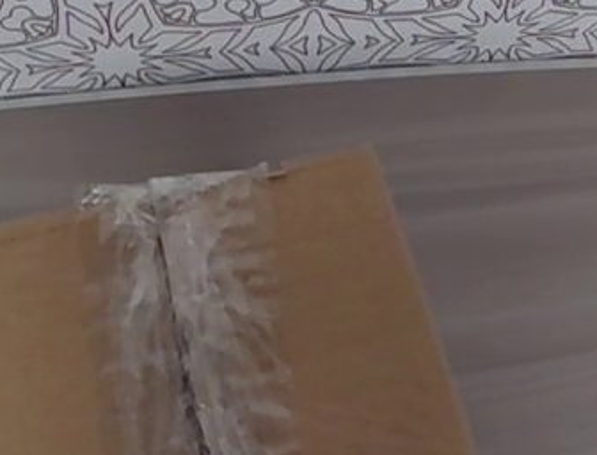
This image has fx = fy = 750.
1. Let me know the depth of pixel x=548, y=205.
approx. 40.7 centimetres
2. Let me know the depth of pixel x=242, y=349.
approx. 19.5 centimetres
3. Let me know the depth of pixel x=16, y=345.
approx. 19.4 centimetres
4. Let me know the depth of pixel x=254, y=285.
approx. 20.4 centimetres
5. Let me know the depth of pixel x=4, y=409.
approx. 18.6 centimetres
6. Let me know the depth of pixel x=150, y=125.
approx. 42.8 centimetres
